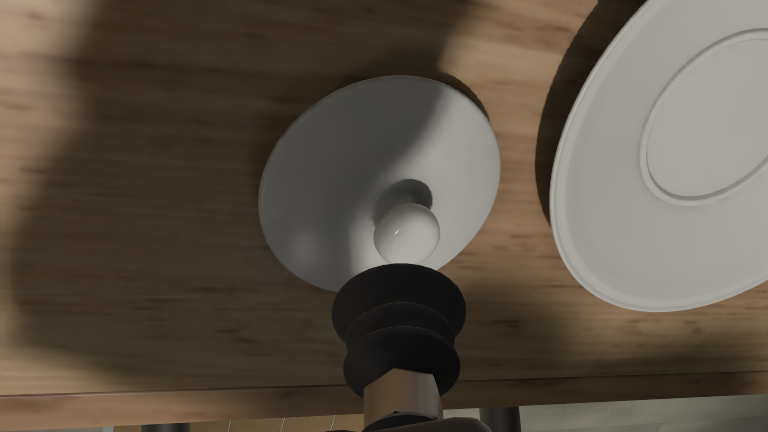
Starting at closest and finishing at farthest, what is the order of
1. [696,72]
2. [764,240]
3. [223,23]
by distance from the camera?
[223,23] → [696,72] → [764,240]

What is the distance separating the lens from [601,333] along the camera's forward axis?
0.31 m

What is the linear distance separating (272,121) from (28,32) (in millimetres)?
66

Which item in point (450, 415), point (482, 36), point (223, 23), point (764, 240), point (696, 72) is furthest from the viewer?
point (450, 415)

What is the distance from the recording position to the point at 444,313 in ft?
0.42

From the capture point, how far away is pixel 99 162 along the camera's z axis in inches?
7.93

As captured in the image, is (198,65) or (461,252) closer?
(198,65)

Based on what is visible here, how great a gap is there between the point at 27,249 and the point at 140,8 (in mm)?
80

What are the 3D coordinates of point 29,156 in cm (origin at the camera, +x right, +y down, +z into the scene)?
(-9.5, -1.6, 19.5)

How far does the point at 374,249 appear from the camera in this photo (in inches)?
8.87

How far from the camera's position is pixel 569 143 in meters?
0.22

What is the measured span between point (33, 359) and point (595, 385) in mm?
237

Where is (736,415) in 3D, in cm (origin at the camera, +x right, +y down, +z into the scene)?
(100.2, 56.7, 205.9)

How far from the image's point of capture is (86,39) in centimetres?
18.2

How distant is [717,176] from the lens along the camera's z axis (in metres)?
0.27

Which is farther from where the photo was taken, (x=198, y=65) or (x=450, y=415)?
(x=450, y=415)

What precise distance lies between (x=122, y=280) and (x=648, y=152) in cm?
18.0

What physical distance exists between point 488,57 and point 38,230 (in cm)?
14.1

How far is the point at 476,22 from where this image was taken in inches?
8.34

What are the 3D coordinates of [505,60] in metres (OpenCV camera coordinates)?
(0.037, -0.048, 0.222)

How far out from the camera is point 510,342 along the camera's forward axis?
11.69 inches

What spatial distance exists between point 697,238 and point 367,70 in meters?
0.15

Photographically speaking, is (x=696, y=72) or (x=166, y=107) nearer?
(x=166, y=107)
